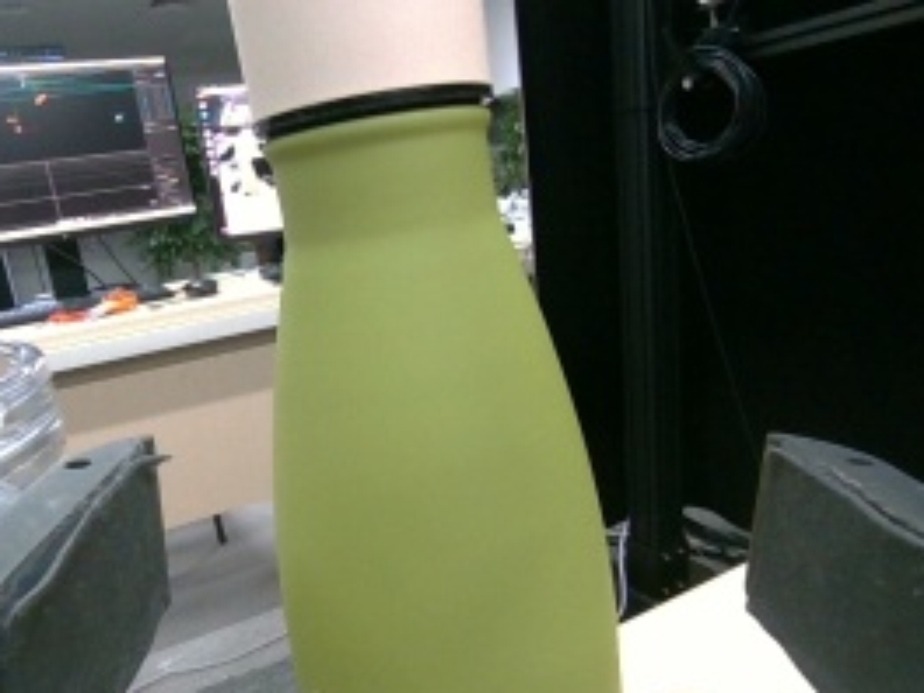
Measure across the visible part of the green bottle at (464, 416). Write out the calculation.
True size ≈ 5.6 cm
Edges: (273, 433), (573, 407)
Size in pixels = √((573 − 273)² + (433 − 407)²) = 301 px
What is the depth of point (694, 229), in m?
1.28
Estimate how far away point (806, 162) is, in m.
1.11
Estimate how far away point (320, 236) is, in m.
0.13
